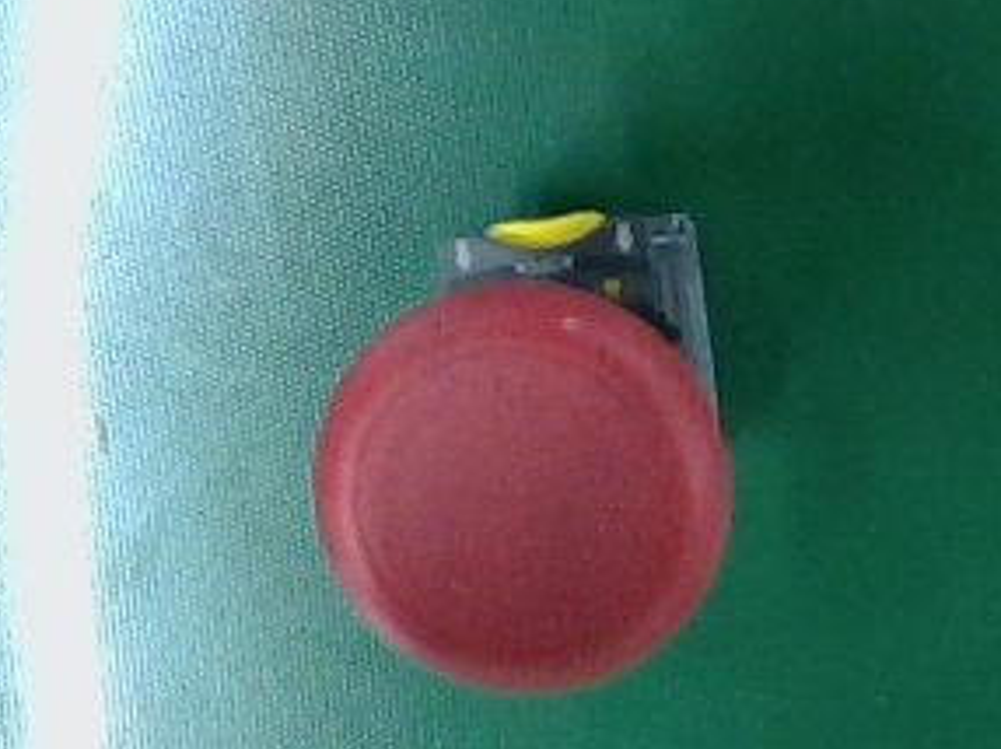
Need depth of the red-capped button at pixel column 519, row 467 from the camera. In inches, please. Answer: Looks like 6.8 in.
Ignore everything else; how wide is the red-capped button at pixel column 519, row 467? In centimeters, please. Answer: 4.6 cm wide.
